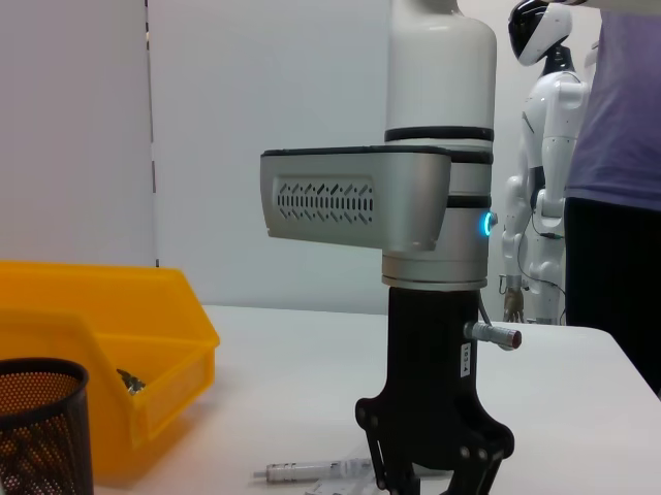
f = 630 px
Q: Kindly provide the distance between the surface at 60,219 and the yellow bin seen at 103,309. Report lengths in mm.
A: The distance of the surface at 60,219 from the yellow bin seen at 103,309 is about 187 mm.
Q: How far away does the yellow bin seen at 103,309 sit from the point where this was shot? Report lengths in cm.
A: From the lens, the yellow bin seen at 103,309 is about 53.9 cm away.
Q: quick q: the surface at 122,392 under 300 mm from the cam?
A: No
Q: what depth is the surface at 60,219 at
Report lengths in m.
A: Measured from the camera, the surface at 60,219 is 0.677 m away.
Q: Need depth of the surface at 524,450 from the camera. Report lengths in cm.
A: Measured from the camera, the surface at 524,450 is 46.9 cm away.
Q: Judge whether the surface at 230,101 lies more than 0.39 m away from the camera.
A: Yes
